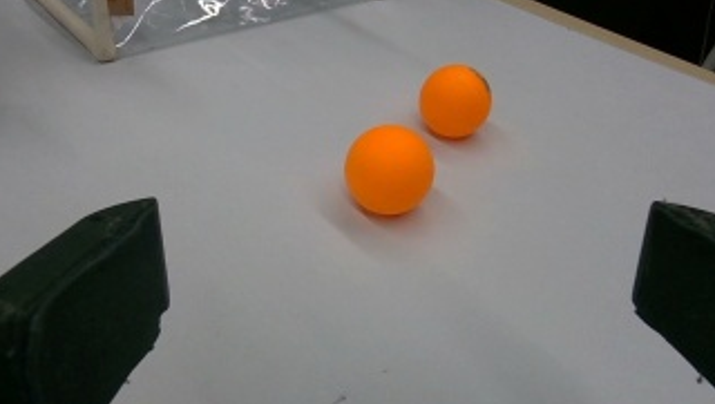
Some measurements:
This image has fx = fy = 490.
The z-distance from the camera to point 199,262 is 195 mm.
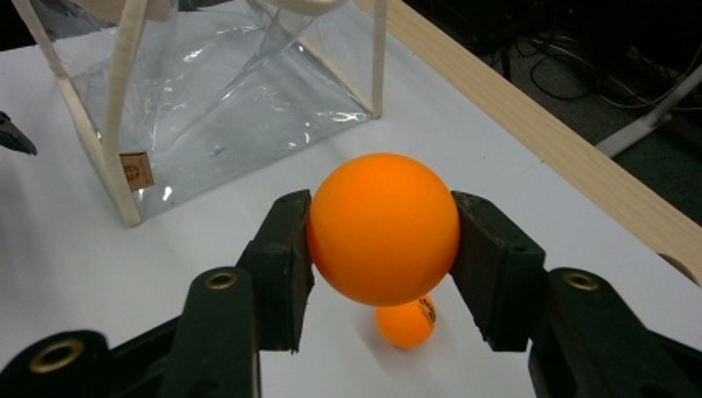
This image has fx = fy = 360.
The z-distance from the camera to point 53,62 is 338 mm.
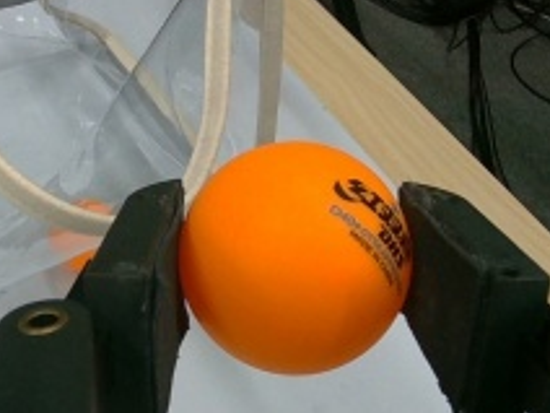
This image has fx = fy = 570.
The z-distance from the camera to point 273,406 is 305 mm.
